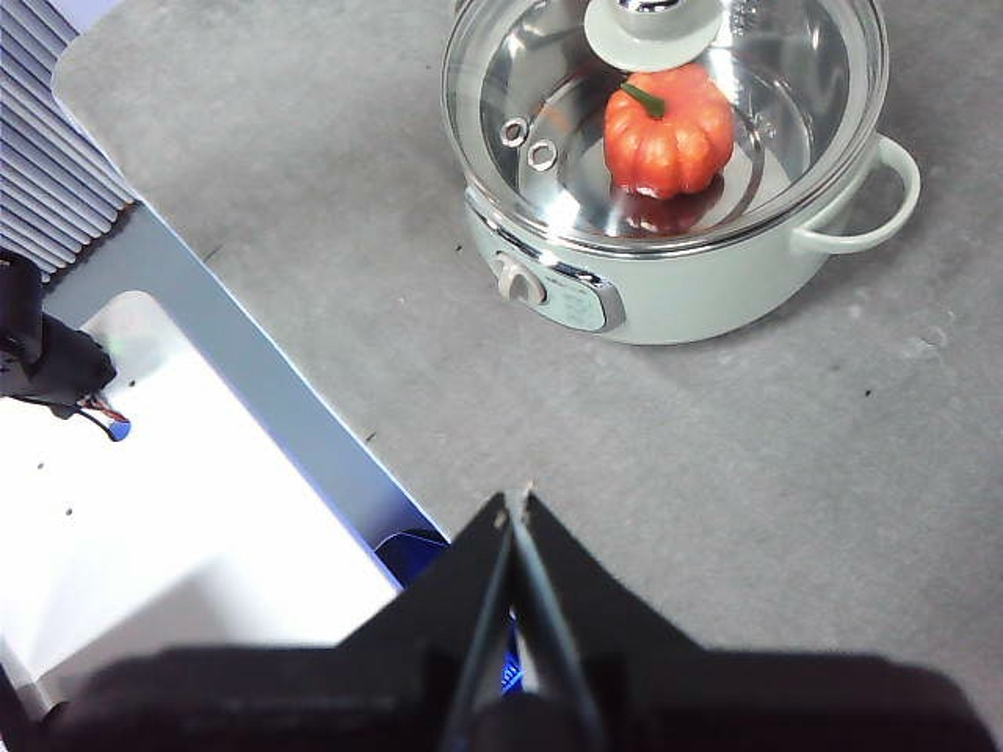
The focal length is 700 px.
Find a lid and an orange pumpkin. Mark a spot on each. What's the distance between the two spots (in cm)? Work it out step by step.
Lid: at (800, 66), depth ≈ 43.5 cm
Orange pumpkin: at (669, 132), depth ≈ 41.2 cm
Difference across the image ≈ 9.7 cm
Depth difference = 43.5 − 41.2 = 2.3 cm
Total distance = √(difference across the image² + depth difference²) = √(9.7² + 2.3²) = 10.0 cm
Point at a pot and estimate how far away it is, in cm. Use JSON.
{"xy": [621, 267], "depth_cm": 36.8}
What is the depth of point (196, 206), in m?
0.601
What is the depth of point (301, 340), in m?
0.535
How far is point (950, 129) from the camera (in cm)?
49.3
